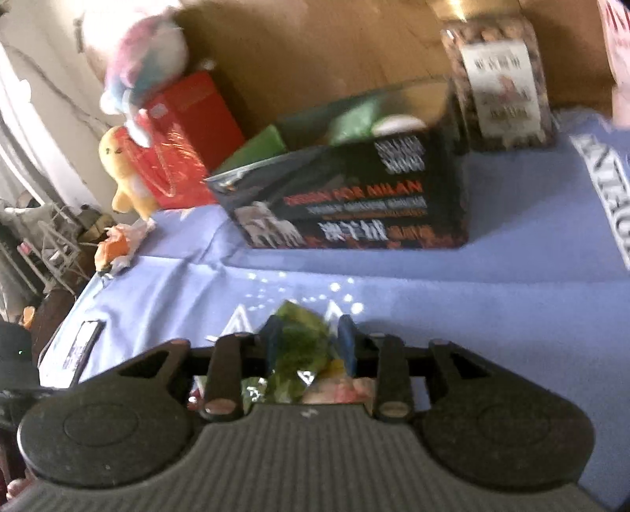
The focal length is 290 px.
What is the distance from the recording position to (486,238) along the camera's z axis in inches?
6.40

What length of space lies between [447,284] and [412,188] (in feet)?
0.186

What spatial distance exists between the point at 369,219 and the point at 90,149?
78.5cm

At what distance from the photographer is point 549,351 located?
94 mm

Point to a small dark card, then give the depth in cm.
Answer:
(85, 347), 30.1 cm

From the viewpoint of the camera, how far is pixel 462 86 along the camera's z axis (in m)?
0.205

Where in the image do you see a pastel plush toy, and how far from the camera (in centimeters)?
(146, 51), 28.2 centimeters

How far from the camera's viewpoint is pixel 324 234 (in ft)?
0.710

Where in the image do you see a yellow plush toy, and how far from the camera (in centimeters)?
(126, 169), 48.1 centimeters

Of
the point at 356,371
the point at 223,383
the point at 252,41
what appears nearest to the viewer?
the point at 223,383

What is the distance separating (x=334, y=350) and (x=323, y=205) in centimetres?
9.9

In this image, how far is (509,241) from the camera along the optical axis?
0.495ft

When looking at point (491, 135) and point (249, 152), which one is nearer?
point (491, 135)

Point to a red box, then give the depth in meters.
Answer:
[185,142], 0.362 meters

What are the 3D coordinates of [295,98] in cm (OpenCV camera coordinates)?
(-1.6, -22.4, 38.6)

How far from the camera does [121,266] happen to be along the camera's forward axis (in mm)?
419

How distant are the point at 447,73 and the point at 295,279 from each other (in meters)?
0.298

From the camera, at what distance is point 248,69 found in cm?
37.1

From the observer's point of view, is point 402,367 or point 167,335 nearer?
point 402,367

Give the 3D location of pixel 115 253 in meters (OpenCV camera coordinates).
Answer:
(-0.325, 0.001, 0.424)

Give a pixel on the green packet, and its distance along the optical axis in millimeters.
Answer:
(301, 347), 135 millimeters

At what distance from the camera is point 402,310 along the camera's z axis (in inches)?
6.03
